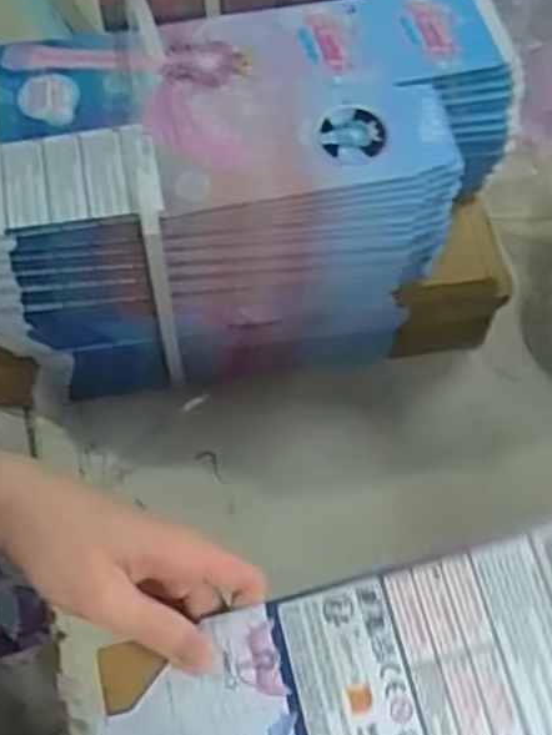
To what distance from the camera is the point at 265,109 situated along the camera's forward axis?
2.322 ft

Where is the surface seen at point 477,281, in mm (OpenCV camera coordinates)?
(176, -74, 797)

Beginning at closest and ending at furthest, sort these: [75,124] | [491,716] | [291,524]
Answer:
[491,716], [75,124], [291,524]

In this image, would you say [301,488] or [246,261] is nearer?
[246,261]

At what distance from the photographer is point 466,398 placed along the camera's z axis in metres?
0.857

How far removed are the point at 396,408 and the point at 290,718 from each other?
18.56 inches

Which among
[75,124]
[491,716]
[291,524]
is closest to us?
[491,716]

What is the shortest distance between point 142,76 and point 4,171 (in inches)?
5.28

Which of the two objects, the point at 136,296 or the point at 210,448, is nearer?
the point at 136,296

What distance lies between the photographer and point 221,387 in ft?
2.902

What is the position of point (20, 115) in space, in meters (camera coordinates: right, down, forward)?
(-0.196, -0.193, 0.713)

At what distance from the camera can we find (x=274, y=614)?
0.430 m

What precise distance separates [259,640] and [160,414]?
1.489ft

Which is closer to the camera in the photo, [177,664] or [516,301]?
[177,664]

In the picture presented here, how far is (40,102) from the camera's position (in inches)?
28.13

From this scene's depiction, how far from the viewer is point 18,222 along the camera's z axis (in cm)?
66.2

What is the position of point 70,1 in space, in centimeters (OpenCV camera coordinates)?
(-27.7, -49.3, 125.8)

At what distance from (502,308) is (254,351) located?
0.241 meters

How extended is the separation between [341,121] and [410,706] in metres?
0.450

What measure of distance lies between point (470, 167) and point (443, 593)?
1.488 feet

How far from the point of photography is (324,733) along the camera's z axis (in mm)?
406

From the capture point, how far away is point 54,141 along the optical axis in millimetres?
696

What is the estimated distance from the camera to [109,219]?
0.668 meters
